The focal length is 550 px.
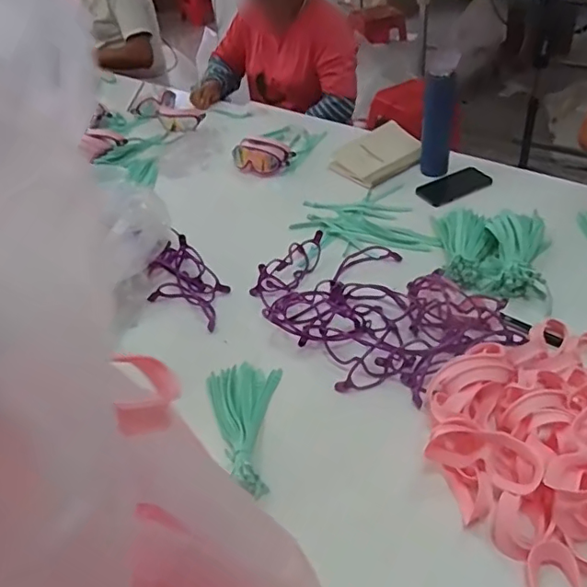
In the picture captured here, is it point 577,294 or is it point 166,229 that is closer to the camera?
point 577,294

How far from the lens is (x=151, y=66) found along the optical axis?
212.7 cm

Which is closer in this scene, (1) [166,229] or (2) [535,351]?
(2) [535,351]

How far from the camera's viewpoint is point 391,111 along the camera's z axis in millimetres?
2191

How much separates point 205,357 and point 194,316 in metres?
0.096

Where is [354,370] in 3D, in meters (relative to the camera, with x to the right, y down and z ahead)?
(0.093, 0.117, 0.826)

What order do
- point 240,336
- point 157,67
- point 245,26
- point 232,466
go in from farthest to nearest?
point 157,67
point 245,26
point 240,336
point 232,466

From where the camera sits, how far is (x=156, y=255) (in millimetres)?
1045

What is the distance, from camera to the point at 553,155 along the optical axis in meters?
2.630

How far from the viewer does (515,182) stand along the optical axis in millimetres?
1181

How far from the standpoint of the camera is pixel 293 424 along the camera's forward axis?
33.57 inches

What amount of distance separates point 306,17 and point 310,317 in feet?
3.582

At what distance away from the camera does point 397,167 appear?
1273 millimetres

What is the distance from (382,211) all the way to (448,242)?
0.204 m

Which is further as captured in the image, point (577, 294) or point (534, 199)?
point (534, 199)

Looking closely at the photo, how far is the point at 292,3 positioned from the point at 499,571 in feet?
5.173

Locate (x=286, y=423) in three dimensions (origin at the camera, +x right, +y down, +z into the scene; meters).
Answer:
(-0.011, 0.206, 0.857)

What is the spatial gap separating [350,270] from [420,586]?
55.5 centimetres

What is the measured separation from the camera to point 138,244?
1.014m

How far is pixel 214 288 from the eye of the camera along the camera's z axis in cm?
102.5

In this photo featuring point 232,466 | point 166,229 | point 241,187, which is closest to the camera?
point 232,466

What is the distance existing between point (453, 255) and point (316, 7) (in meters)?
1.020

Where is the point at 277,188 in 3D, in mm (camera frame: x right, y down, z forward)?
(-38, -249, 1305)
